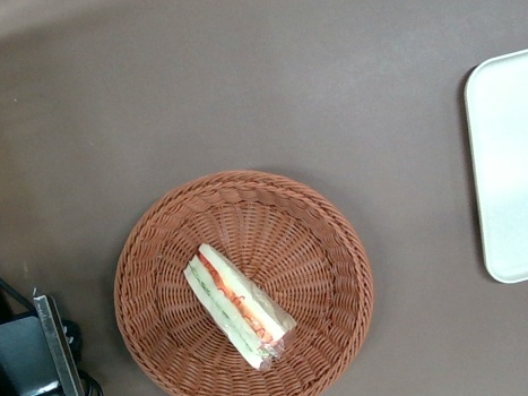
Q: Of the two objects the basket weave and the triangular white-bread sandwich, which is shorter lengthwise in real life?
A: The triangular white-bread sandwich.
Q: In the frame, which way do you look from the triangular white-bread sandwich to find the basket weave: down or up?
A: Up.
